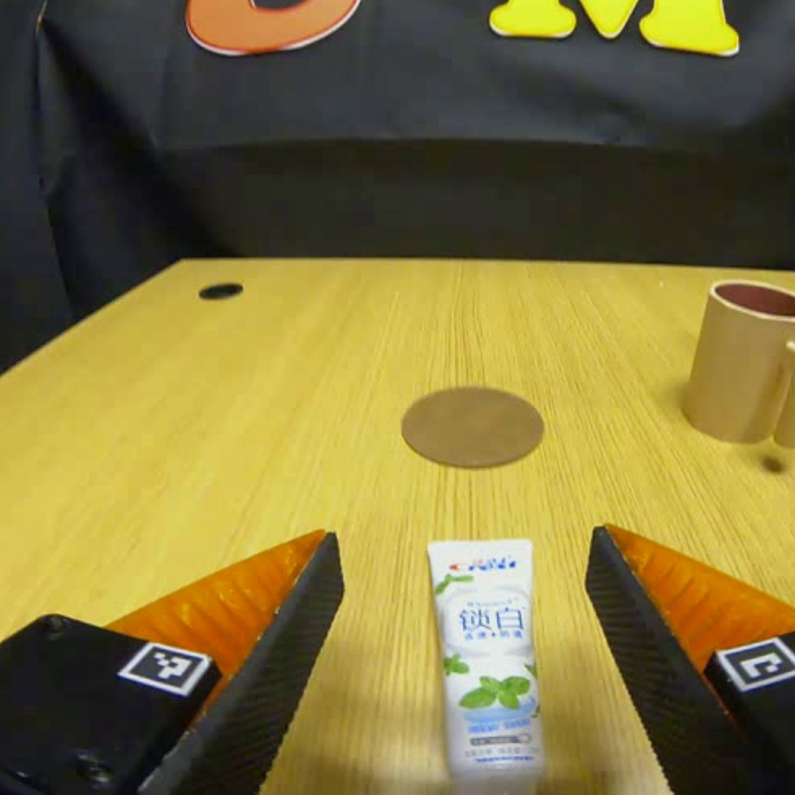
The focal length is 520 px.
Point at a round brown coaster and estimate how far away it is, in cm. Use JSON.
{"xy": [473, 426], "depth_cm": 32.1}
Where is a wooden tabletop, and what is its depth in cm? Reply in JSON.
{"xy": [219, 447], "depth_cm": 28.5}
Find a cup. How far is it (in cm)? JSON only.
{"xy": [753, 363], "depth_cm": 27.6}
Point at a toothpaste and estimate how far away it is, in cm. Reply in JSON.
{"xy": [486, 677], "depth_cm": 14.3}
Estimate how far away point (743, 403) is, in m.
0.289
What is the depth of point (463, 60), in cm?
55.1
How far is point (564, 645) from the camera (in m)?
0.170
